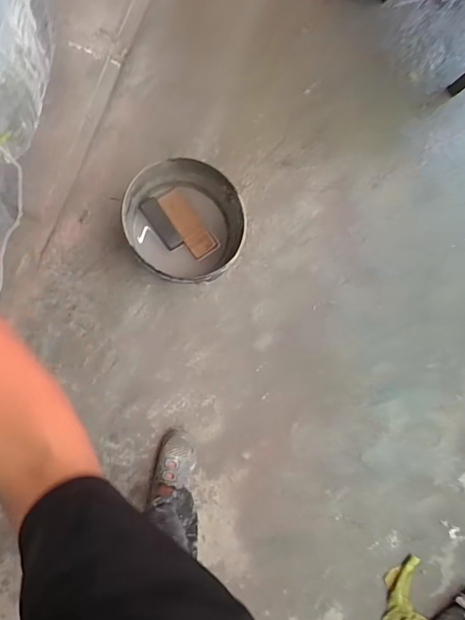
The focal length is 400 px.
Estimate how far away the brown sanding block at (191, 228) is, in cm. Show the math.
Edge pixels: (166, 193), (209, 254)
Physical span ~ 22.5 cm
Span in the image = sqrt((209 - 166)**2 + (254 - 193)**2) = 75 px
Depth = focal length * physical span / span in the image = 400 * 22.5 / 75 = 120.0 cm
